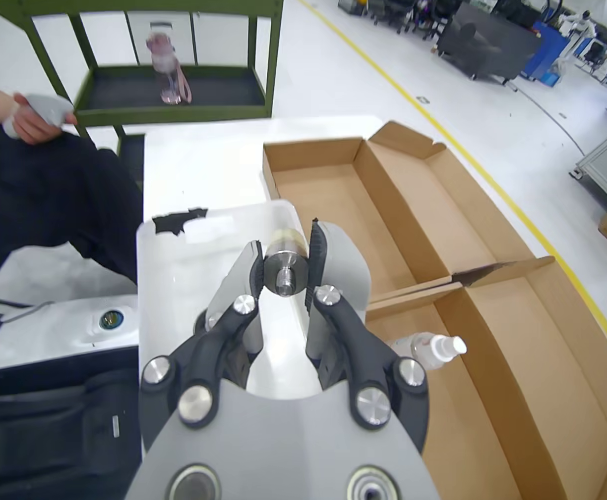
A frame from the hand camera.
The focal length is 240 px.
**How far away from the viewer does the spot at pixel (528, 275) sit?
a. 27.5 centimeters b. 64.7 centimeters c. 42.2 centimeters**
c

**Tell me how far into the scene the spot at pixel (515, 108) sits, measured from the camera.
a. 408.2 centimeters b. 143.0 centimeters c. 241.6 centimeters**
c

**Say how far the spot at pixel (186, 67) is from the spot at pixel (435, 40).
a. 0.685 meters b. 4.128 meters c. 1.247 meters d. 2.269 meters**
b

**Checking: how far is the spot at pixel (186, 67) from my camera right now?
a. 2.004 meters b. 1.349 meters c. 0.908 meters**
c

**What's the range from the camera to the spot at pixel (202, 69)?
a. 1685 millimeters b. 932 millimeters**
b

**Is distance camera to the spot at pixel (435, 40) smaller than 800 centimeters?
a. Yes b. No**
a

